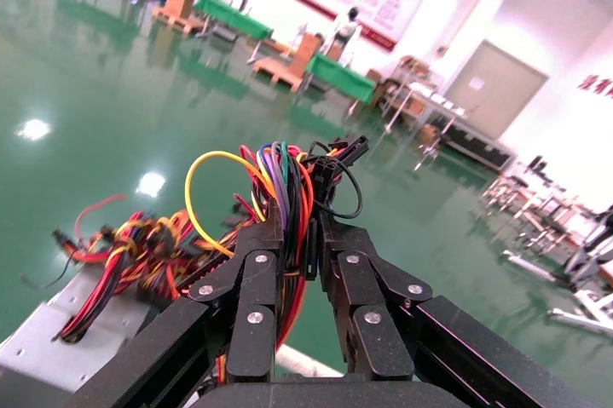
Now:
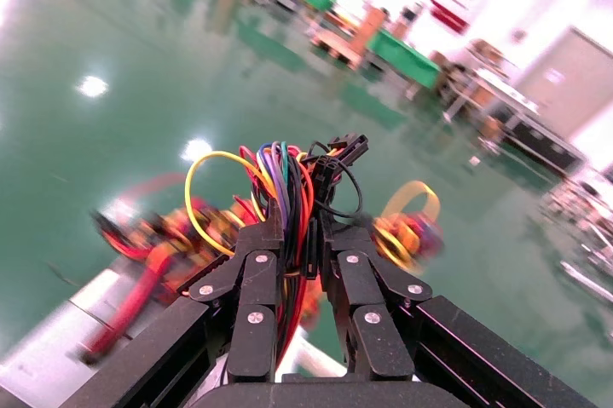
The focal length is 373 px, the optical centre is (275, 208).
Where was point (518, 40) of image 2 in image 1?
[441, 54]
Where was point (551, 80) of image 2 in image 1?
[474, 88]
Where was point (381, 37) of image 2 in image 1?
[318, 59]
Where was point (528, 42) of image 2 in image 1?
[449, 55]
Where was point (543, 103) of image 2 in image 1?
[471, 108]
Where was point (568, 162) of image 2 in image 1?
[503, 159]
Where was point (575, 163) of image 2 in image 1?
[507, 159]
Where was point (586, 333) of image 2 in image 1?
[533, 312]
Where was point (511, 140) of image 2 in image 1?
[447, 144]
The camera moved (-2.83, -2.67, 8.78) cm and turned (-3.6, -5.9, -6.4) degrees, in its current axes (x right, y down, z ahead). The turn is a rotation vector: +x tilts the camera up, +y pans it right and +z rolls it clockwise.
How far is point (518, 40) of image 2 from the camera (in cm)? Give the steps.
In image 1: (441, 54)
Lens distortion: small
Corrected for the turn = (441, 54) rotated by (3.6, 5.9, 6.4) degrees = (514, 40)
Shift in x = 514 − 518 = -4 px, too small to triangulate
Depth by eye ≈ 678.0 cm
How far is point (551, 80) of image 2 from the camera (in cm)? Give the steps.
In image 1: (474, 88)
Lens distortion: small
Corrected for the turn = (474, 88) rotated by (3.6, 5.9, 6.4) degrees = (546, 80)
Shift in x = 546 − 551 = -5 px, too small to triangulate
Depth by eye ≈ 681.4 cm
